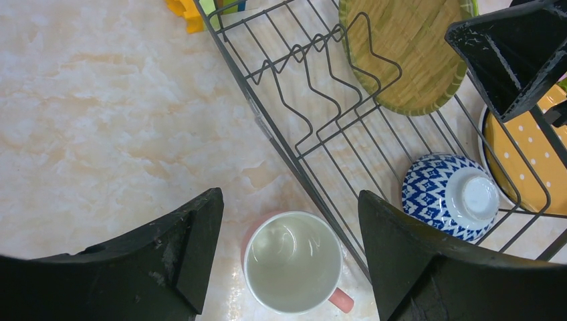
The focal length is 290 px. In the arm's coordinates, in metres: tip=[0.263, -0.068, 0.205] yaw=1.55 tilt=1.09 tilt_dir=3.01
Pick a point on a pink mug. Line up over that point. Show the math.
Pink mug: pixel (290, 252)
Spot straight below the gripper: (251, 210)
Error right in the image ≈ 0.046 m
Error up in the image ≈ -0.047 m
Image right, in the arm's axes = (cos(yaw), sin(yaw)) = (cos(1.55), sin(1.55)) = (0.021, 1.000)
Image up, in the arm's axes = (-sin(yaw), cos(yaw)) = (-1.000, 0.021)
Move = error right × image right + error up × image up = 0.046 × (0.021, 1.000) + (-0.047) × (-1.000, 0.021) = (0.048, 0.045) m
Target = tip + move = (0.263, -0.068) + (0.048, 0.045) = (0.311, -0.023) m
Distance to move = √(0.048² + 0.045²) = 0.066 m
Lined up before the move (within 0.02 m)? 0.066 ≥ 0.02, so no
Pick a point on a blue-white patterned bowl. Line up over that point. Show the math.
Blue-white patterned bowl: pixel (449, 190)
Spot straight below the gripper: (251, 210)
Error right in the image ≈ 0.207 m
Error up in the image ≈ 0.022 m
Image right, in the arm's axes = (cos(yaw), sin(yaw)) = (cos(1.55), sin(1.55)) = (0.021, 1.000)
Image up, in the arm's axes = (-sin(yaw), cos(yaw)) = (-1.000, 0.021)
Move = error right × image right + error up × image up = 0.207 × (0.021, 1.000) + 0.022 × (-1.000, 0.021) = (-0.018, 0.207) m
Target = tip + move = (0.263, -0.068) + (-0.018, 0.207) = (0.245, 0.139) m
Distance to move = √((-0.018)² + 0.207²) = 0.208 m
Lined up before the move (within 0.02 m)? 0.208 ≥ 0.02, so no
